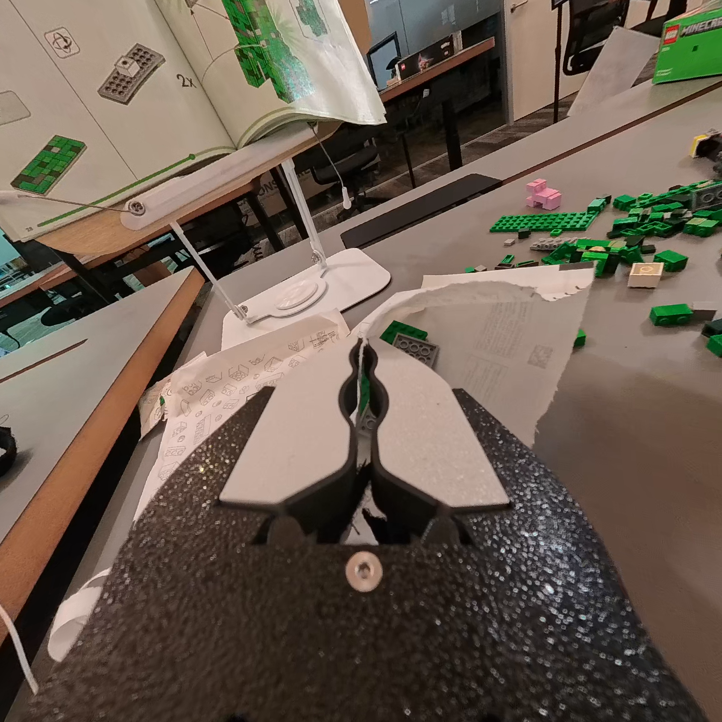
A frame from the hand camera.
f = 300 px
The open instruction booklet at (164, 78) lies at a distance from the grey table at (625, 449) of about 41.8 cm.
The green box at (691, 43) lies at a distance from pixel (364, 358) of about 75.9 cm.
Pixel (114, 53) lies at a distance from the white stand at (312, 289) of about 25.1 cm.
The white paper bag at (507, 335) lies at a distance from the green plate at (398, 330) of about 4.6 cm.
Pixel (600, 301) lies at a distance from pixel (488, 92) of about 441.3 cm.
